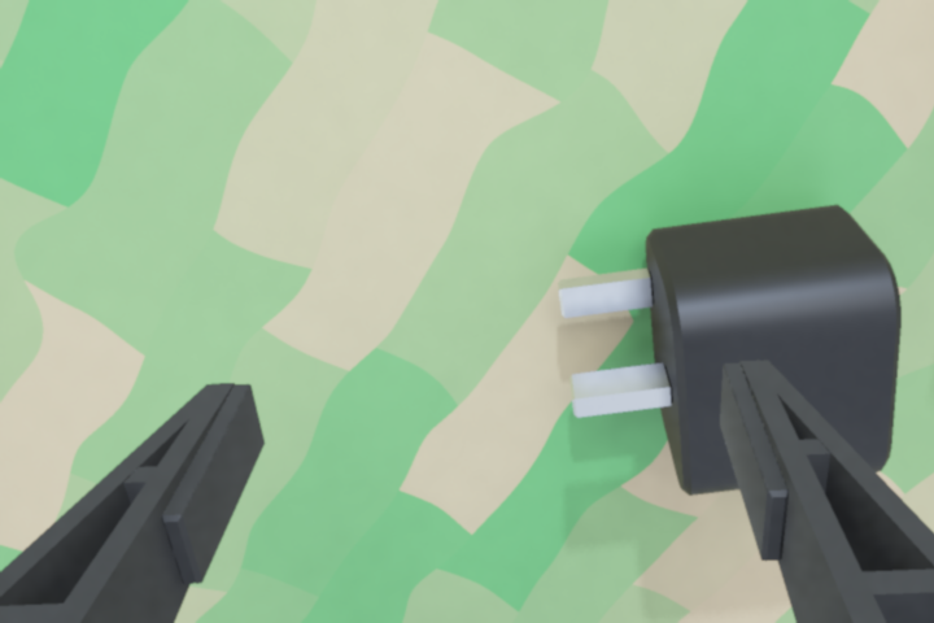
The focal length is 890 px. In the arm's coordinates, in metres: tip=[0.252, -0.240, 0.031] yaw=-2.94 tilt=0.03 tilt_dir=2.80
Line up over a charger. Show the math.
Charger: at (753, 309)
Where the gripper would land: (495, 221)
Gap right in the image ~ 0.042 m
Gap up in the image ~ -0.004 m
Image right, in the arm's axes = (cos(yaw), sin(yaw)) = (cos(-2.94), sin(-2.94)) = (-0.980, -0.200)
Image up, in the arm's axes = (-sin(yaw), cos(yaw)) = (0.200, -0.980)
Move = gap right * image right + gap up * image up = 0.042 * (-0.980, -0.200) + (-0.004) * (0.200, -0.980) = (-0.042, -0.004) m
Target = tip + move = (0.252, -0.240) + (-0.042, -0.004) = (0.210, -0.244) m
Length of the move = sqrt((-0.042)**2 + (-0.004)**2) = 0.042 m
Lined up to begin with (within 0.02 m)? 0.042 >= 0.02, so no
